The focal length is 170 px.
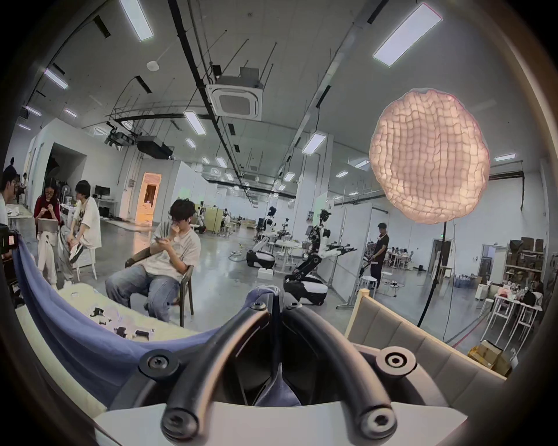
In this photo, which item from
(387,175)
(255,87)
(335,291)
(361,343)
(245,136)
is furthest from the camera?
(245,136)

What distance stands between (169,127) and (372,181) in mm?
10144

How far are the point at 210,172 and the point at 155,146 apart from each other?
3.00 metres

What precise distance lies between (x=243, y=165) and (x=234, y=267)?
19.812 ft

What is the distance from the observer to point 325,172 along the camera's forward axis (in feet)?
19.95

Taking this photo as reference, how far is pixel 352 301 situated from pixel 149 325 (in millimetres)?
2826

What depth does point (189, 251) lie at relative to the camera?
1.32 m

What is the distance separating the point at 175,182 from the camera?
6.00 metres

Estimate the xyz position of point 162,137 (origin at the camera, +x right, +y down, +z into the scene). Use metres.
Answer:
(-5.028, -3.720, 5.351)

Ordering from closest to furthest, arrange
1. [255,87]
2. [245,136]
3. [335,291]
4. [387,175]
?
[387,175] < [255,87] < [335,291] < [245,136]

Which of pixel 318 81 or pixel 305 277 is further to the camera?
pixel 318 81

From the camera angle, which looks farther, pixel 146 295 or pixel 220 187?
pixel 220 187

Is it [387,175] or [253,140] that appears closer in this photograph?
[387,175]

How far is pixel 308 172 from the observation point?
6.15 meters

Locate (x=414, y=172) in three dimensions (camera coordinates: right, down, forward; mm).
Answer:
(844, -317, 770)

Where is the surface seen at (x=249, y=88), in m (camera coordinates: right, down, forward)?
(-0.502, -2.278, 2.157)

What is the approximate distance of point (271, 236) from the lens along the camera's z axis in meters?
3.93

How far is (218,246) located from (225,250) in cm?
53.0

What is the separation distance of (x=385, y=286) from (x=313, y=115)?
6028 millimetres

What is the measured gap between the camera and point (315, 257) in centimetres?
254.7

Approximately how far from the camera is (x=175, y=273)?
1.20m

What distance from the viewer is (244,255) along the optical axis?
473.8 cm

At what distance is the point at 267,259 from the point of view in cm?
386.8
